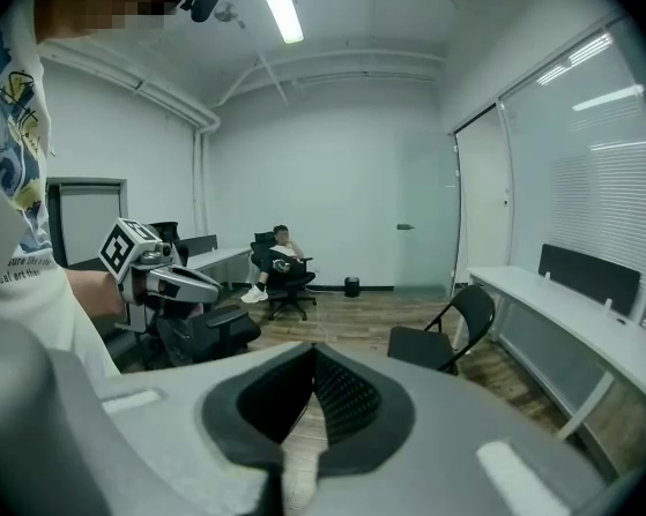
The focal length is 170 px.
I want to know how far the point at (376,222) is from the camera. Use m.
2.37 m

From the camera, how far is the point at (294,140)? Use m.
2.27 m

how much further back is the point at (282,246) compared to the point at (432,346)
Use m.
1.41 m

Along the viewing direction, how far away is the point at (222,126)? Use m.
2.32 m

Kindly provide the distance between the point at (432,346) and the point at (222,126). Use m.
3.99 m

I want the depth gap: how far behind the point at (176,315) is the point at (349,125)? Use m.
1.91 m

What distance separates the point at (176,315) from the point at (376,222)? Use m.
2.44 m

